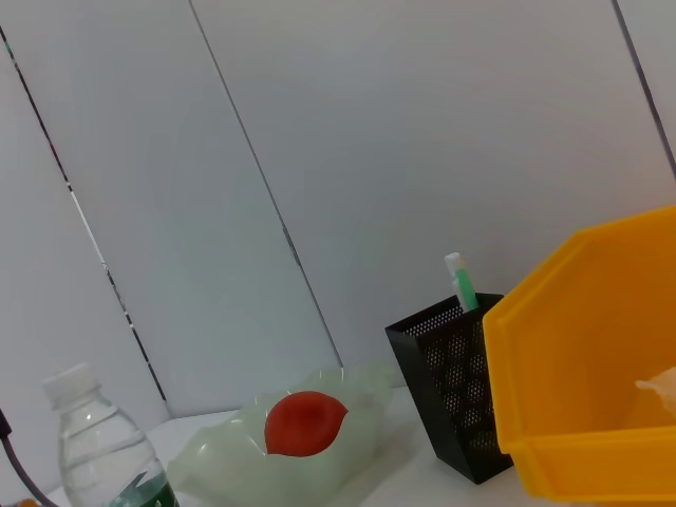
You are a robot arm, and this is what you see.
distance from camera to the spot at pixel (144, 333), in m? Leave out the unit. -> 0.985
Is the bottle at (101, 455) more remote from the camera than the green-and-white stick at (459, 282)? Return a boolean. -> false
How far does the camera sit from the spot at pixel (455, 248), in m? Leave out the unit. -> 0.605
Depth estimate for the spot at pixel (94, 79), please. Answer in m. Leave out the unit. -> 0.862
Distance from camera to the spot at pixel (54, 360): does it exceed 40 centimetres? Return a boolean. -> true
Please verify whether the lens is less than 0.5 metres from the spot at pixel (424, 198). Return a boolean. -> false
